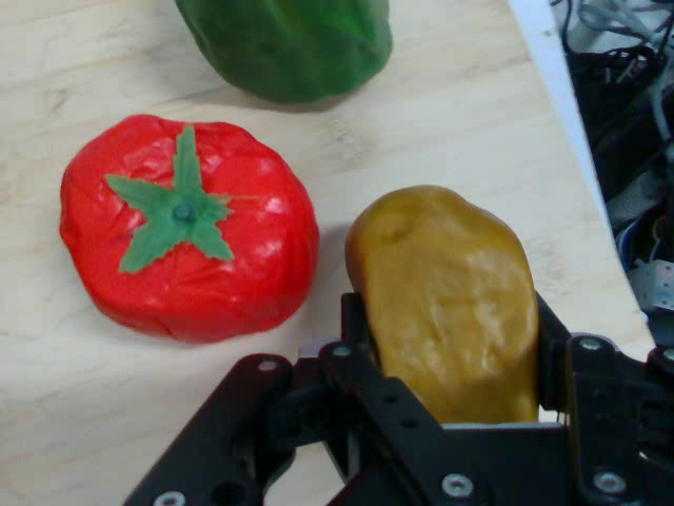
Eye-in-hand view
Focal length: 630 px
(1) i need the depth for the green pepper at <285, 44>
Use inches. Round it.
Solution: 8 inches.
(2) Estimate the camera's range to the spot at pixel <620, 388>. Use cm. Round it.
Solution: 12 centimetres.
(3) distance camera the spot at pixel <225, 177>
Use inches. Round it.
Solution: 7 inches.
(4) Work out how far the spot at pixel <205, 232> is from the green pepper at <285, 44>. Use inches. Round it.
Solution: 3 inches.
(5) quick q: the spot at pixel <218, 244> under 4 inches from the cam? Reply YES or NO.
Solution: NO.
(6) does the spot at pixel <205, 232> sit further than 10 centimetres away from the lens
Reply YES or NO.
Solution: YES.
